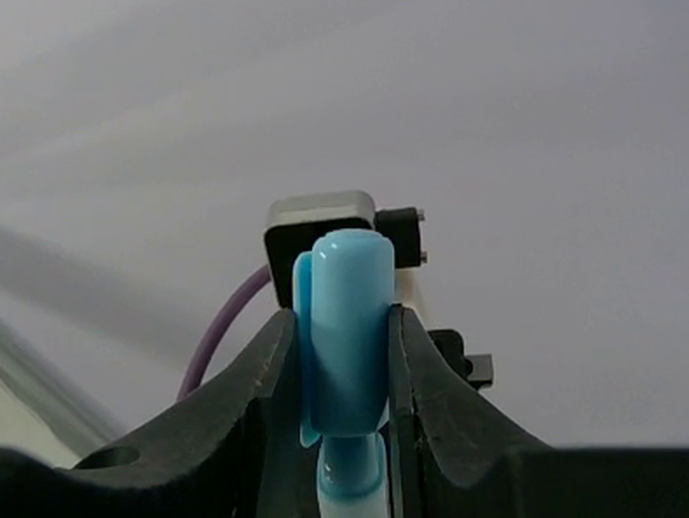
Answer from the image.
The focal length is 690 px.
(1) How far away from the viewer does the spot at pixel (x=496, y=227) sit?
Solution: Close to 66.3 cm.
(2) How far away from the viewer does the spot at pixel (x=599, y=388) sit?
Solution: Close to 67.8 cm.
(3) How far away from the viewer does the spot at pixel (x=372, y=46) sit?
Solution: Close to 64.1 cm.
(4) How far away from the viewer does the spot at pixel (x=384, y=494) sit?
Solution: Close to 15.4 cm.
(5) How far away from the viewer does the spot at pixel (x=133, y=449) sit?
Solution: Close to 7.9 cm.
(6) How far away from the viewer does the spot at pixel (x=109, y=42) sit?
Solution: Close to 69.9 cm.
